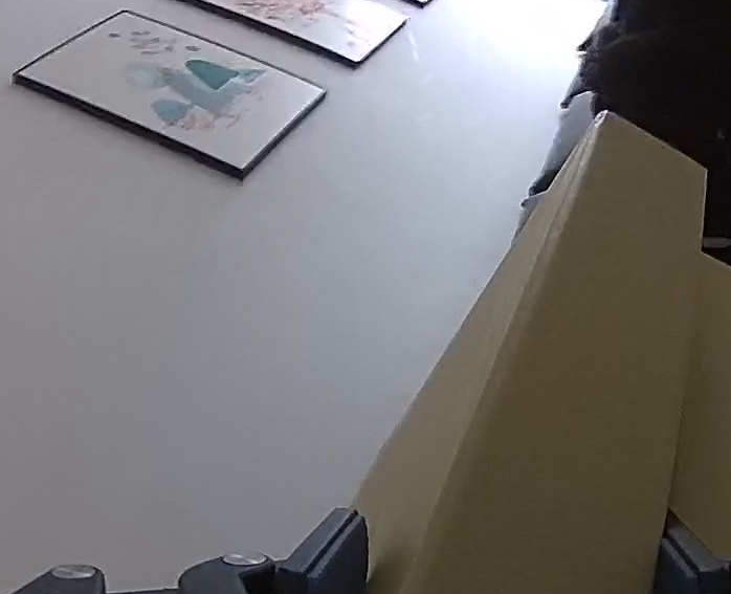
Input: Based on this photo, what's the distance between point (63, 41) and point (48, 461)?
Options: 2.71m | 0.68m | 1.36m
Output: 1.36m
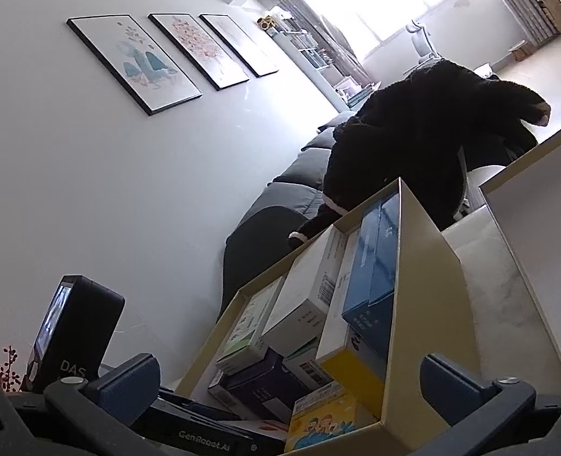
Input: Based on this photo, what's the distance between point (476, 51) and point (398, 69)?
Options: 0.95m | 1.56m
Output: 0.95m
